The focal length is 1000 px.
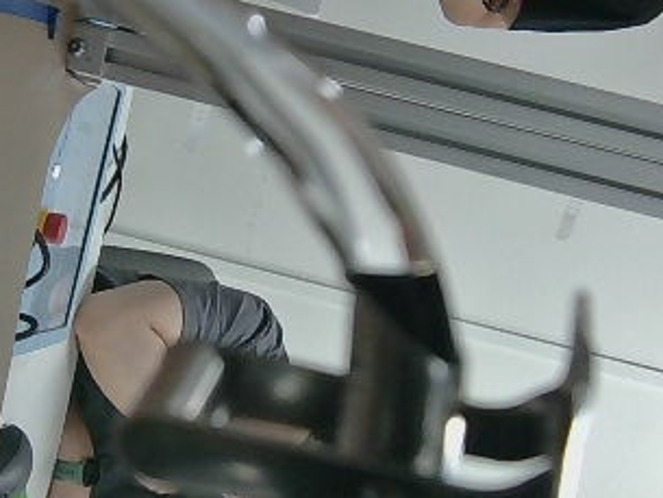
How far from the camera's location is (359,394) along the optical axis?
7.06 inches

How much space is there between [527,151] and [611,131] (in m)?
0.047

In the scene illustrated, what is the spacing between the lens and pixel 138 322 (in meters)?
1.269

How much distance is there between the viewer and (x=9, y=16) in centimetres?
47.6

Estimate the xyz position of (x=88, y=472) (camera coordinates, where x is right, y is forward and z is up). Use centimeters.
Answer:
(-33.7, 137.0, -31.1)

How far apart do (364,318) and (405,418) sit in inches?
0.74

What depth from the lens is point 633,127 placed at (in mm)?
569

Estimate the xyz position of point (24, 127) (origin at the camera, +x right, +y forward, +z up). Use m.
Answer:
(-0.166, 0.536, 0.066)

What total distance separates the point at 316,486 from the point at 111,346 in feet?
3.674

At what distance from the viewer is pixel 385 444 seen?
0.178 metres

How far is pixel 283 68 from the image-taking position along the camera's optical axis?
0.716 ft

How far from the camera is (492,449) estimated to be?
191 mm

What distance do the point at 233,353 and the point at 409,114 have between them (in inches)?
14.53

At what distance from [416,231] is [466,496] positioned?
48 mm

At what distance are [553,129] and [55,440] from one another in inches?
37.68

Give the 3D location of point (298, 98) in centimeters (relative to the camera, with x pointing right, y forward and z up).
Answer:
(-0.7, 21.3, 3.2)

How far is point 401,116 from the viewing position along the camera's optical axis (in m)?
0.566

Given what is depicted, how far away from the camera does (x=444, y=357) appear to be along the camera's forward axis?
17.8 centimetres
